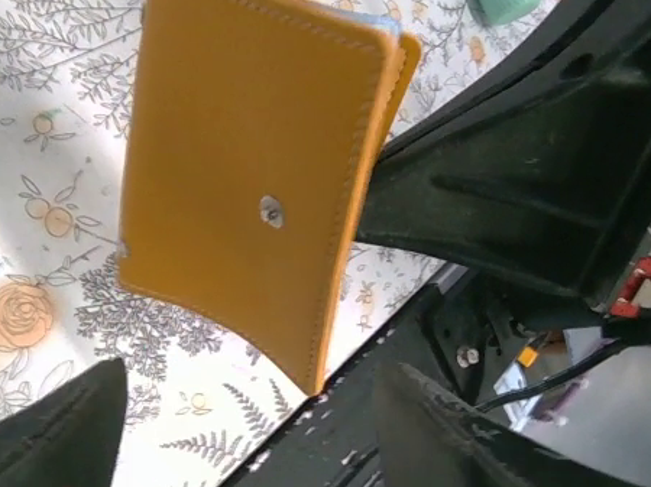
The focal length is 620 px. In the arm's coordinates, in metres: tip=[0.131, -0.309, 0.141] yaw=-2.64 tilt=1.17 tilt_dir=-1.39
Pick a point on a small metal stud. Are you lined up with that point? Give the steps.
Small metal stud: pixel (269, 205)
Going straight down, the gripper lands at: (62, 392)
Gap right in the image ~ 0.010 m
Gap up in the image ~ 0.047 m
Image right, in the arm's axes = (cos(yaw), sin(yaw)) = (cos(-2.64), sin(-2.64)) = (-0.877, -0.481)
Image up, in the arm's axes = (-sin(yaw), cos(yaw)) = (0.481, -0.877)
Move = gap right * image right + gap up * image up = 0.010 * (-0.877, -0.481) + 0.047 * (0.481, -0.877) = (0.014, -0.046) m
Goal = tip + move = (0.131, -0.309) + (0.014, -0.046) = (0.145, -0.355) m
Distance to move = sqrt(0.014**2 + (-0.046)**2) = 0.048 m
Lined up (within 0.02 m)? 0.048 >= 0.02, so no
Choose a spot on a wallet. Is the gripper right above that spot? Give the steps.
Wallet: pixel (274, 75)
Going straight down, the gripper lands at: (62, 392)
Gap right in the image ~ -0.004 m
Gap up in the image ~ 0.071 m
Image right, in the arm's axes = (cos(yaw), sin(yaw)) = (cos(-2.64), sin(-2.64)) = (-0.877, -0.481)
Image up, in the arm's axes = (-sin(yaw), cos(yaw)) = (0.481, -0.877)
Move = gap right * image right + gap up * image up = -0.004 * (-0.877, -0.481) + 0.071 * (0.481, -0.877) = (0.038, -0.060) m
Goal = tip + move = (0.131, -0.309) + (0.038, -0.060) = (0.169, -0.369) m
Distance to move = sqrt(0.038**2 + (-0.060)**2) = 0.071 m
Lined up (within 0.02 m)? 0.071 >= 0.02, so no
